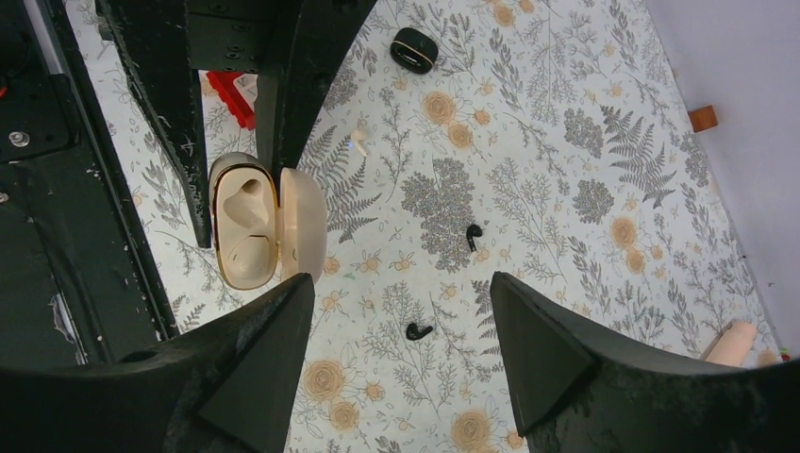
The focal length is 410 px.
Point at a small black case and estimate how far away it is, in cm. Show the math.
Position in the image: (412, 49)
Edge pixels: (394, 40), (434, 61)
Apparent size = √((434 − 394)² + (61 − 40)²) = 45 px
Real size ≈ 5.0 cm
Depth = focal length × real size / apparent size = 410 × 5.0 / 45 = 45.6 cm
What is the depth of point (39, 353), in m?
0.35
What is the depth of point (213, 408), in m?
0.07
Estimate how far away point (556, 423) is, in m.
0.09
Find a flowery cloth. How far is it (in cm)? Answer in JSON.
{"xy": [531, 142], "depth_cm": 50.7}
